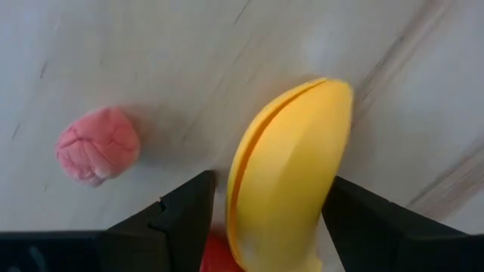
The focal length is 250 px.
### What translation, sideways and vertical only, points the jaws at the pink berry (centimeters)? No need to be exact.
left by 6, then up by 2

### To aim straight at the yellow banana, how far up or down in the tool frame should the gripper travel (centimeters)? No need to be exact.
up by 2

